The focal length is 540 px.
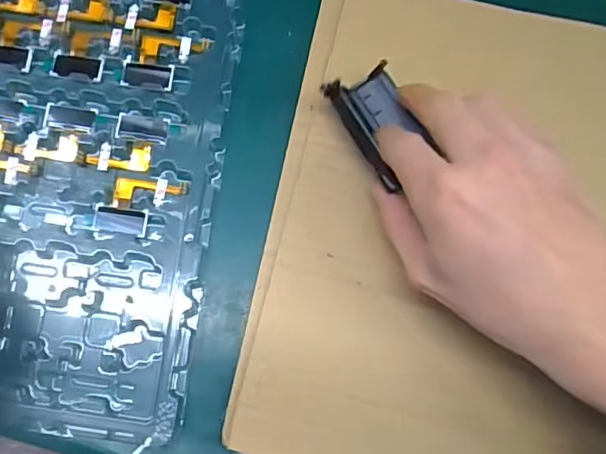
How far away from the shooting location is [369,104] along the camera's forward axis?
0.336 metres

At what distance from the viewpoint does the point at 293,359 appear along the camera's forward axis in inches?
11.76

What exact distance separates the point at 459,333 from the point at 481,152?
0.101 meters

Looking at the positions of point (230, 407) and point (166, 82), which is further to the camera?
point (166, 82)

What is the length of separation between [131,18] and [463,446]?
0.331 metres

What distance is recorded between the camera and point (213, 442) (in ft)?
0.945

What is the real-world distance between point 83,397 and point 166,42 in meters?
0.223

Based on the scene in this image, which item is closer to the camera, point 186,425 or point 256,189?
point 186,425

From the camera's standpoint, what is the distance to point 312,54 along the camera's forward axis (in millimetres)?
347

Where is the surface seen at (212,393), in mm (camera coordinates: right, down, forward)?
(-52, 94, 294)

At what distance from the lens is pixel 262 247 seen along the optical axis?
31.5 centimetres

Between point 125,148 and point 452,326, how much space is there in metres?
0.213

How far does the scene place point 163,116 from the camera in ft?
1.066

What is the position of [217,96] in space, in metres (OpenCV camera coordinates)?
(-0.053, -0.079, 0.326)

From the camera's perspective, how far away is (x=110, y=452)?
0.277 meters

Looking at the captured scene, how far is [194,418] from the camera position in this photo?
0.950 ft

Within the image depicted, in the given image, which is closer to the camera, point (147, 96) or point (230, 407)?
point (230, 407)

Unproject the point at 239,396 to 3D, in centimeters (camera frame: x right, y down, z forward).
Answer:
(-3.6, 9.5, 29.0)

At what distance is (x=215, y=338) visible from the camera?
0.302 metres

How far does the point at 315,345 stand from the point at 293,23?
204 mm

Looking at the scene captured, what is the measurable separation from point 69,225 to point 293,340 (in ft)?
0.486
